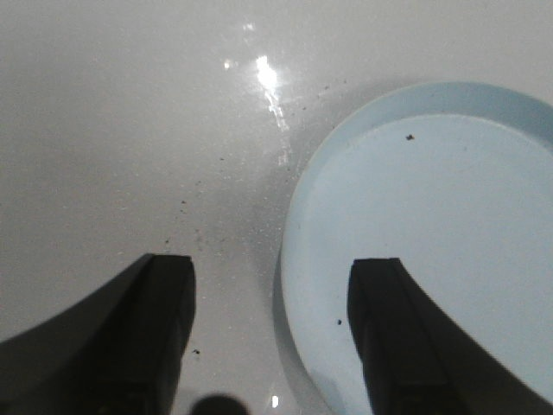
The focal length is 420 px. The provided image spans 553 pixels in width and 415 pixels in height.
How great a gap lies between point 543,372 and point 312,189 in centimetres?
14.1

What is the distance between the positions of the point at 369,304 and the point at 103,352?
5.4 centimetres

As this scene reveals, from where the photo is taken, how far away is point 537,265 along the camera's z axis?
0.217m

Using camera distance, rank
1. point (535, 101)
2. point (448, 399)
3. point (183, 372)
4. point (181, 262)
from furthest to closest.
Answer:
1. point (535, 101)
2. point (183, 372)
3. point (181, 262)
4. point (448, 399)

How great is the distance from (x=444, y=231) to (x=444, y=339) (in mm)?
146

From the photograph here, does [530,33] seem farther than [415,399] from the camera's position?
Yes

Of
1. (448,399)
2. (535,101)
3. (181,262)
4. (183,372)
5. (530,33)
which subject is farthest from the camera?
(530,33)

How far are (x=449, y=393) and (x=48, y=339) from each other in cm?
6.8

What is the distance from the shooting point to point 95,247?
20.5cm

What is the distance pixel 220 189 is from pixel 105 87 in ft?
0.267

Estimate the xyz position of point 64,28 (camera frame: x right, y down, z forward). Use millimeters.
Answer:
(-114, -86, 230)

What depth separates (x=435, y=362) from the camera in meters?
0.076

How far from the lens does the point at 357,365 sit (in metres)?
0.197

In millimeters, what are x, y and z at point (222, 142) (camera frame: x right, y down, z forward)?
(-29, -24, 221)

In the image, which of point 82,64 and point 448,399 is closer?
point 448,399

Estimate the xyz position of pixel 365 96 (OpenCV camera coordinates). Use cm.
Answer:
(4.8, -5.0, 23.2)

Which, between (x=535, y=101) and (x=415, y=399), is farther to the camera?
(x=535, y=101)

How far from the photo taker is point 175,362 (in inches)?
3.41

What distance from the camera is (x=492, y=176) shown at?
0.740ft

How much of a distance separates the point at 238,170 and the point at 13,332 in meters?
0.127

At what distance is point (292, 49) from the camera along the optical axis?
0.236 metres

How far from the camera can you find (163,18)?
0.235 meters

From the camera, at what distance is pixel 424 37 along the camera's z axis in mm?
243
